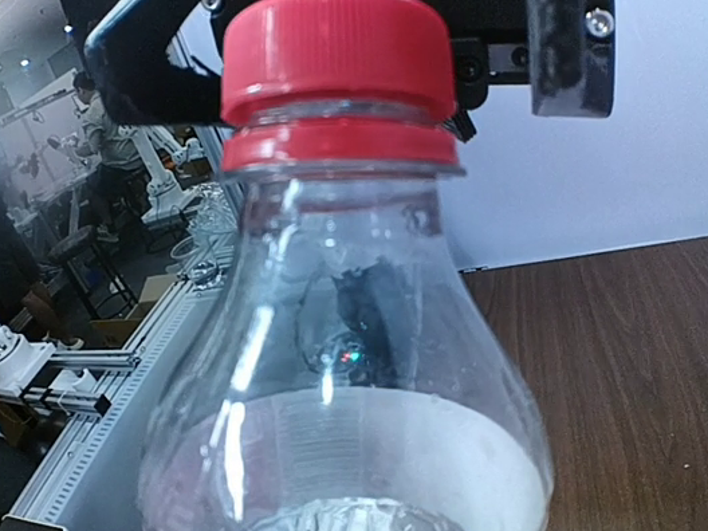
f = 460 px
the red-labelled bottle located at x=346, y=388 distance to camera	56 mm
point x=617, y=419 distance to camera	397 mm
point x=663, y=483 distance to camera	320 mm
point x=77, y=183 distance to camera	2940 mm
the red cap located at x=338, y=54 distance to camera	52 mm
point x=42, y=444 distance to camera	1657 mm
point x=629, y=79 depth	514 mm
